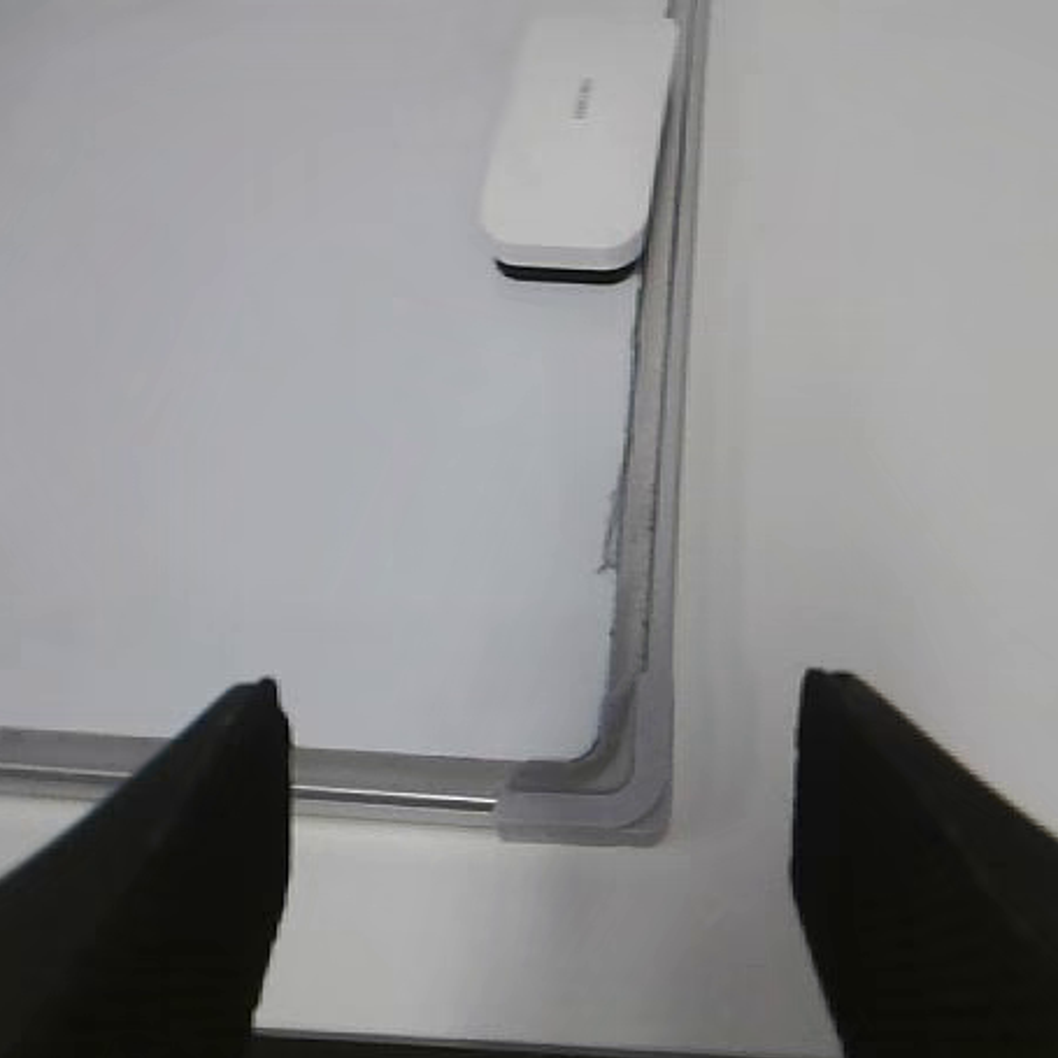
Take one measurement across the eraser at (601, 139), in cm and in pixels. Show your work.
Actual size ≈ 6.4 cm
Edges: (498, 122), (658, 149)
Size in the image = √((658 − 498)² + (149 − 122)²) = 162 px
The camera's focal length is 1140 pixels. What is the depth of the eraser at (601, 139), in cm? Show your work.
Distance from the camera = focal length × actual size / size in the image = 1140 × 6.4 / 162 = 45.0 cm
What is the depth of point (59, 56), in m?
0.522
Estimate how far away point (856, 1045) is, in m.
0.104
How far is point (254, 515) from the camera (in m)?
0.380
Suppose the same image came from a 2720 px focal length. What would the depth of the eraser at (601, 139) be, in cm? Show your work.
Distance from the camera = focal length × actual size / size in the image = 2720 × 6.4 / 162 = 107.5 cm
